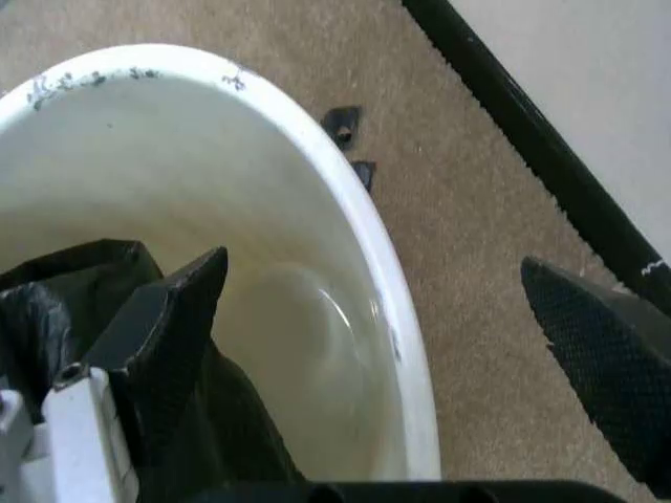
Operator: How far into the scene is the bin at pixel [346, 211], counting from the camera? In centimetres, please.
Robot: 12.5 centimetres
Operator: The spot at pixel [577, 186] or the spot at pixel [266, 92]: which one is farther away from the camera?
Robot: The spot at pixel [577, 186]
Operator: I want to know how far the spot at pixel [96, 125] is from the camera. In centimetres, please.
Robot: 17.0 centimetres
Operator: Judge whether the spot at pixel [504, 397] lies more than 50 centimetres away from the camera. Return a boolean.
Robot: False
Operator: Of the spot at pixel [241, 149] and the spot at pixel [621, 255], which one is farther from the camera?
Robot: The spot at pixel [621, 255]
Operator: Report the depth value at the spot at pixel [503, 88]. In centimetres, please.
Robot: 36.4 centimetres
